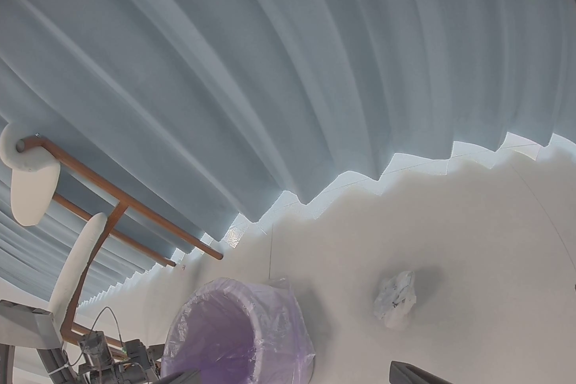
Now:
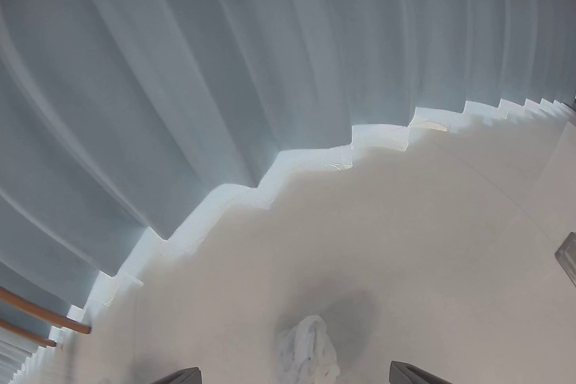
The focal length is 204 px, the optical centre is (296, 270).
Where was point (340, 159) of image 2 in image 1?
[439, 168]
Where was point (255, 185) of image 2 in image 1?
[377, 178]
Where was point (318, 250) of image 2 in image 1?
[414, 234]
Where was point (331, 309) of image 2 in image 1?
[416, 271]
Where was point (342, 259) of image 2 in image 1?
[428, 243]
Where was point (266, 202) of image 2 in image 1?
[380, 190]
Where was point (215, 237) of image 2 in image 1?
[340, 208]
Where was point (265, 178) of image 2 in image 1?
[383, 173]
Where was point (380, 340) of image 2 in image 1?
[440, 296]
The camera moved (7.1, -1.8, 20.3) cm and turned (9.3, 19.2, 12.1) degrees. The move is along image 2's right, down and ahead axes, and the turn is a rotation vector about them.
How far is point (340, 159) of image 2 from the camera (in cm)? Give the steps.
Match in image 1: (439, 168)
Lens distortion: too large to triangulate
Depth by eye ~ 42.1 cm
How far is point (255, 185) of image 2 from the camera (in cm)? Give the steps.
Match in image 1: (377, 178)
Lens distortion: too large to triangulate
Depth by eye ~ 40.0 cm
